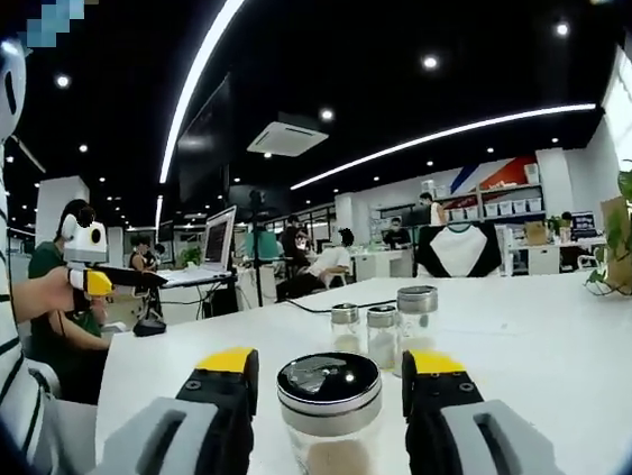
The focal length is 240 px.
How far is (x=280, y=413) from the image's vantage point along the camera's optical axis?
21.3 cm

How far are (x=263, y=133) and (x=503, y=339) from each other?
328.4cm

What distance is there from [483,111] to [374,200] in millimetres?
3259

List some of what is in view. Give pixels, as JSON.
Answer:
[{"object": "upright clear glass seasoning bottle", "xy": [330, 426]}]

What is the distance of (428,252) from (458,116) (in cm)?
325.2

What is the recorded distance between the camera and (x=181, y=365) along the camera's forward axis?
1.059 ft

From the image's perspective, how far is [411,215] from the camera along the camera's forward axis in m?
3.862

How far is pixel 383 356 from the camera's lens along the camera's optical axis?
0.984ft

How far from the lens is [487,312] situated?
42.1 cm

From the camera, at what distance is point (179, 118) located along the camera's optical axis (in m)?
2.159

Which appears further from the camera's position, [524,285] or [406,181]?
[406,181]

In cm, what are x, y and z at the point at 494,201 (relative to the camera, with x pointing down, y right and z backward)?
(-76.1, 355.0, -372.4)

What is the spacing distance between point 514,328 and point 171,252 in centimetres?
470.7

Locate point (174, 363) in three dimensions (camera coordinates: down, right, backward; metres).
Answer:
(0.223, -0.260, -0.328)

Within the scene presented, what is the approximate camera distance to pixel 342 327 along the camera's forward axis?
0.342m

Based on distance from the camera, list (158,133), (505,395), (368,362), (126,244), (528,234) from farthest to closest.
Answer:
(126,244) > (158,133) > (528,234) > (505,395) > (368,362)

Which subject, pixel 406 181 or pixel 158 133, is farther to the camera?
pixel 406 181

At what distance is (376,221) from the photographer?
5.317 m
